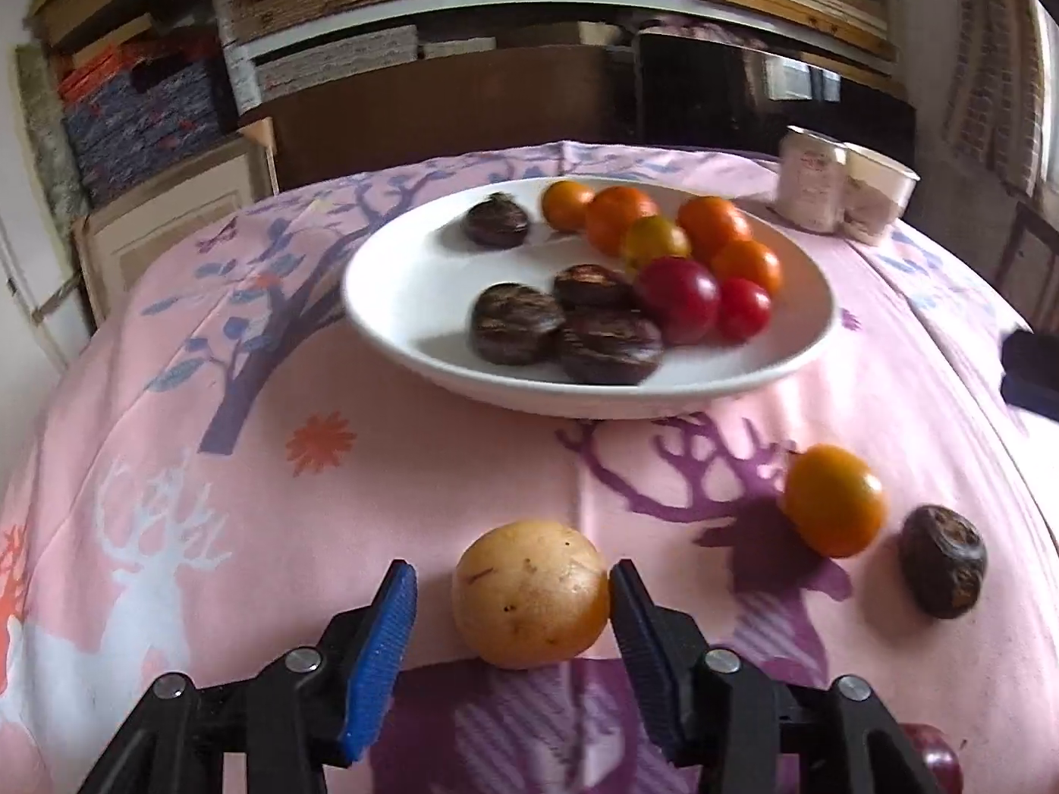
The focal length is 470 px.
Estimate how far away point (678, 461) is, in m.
0.166
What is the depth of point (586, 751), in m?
0.106
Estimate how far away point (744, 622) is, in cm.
12.4
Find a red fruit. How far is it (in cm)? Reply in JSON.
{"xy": [677, 291], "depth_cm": 17.5}
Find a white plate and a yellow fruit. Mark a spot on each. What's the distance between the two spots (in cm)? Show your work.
White plate: at (412, 284), depth ≈ 24.5 cm
Yellow fruit: at (530, 588), depth ≈ 9.8 cm
Gap in the image plane ≈ 13.8 cm
Depth gap = 24.5 - 9.8 = 14.7 cm
Straight-line distance = √(gap in the image plane² + depth gap²) = √(13.8² + 14.7²) = 20.2 cm
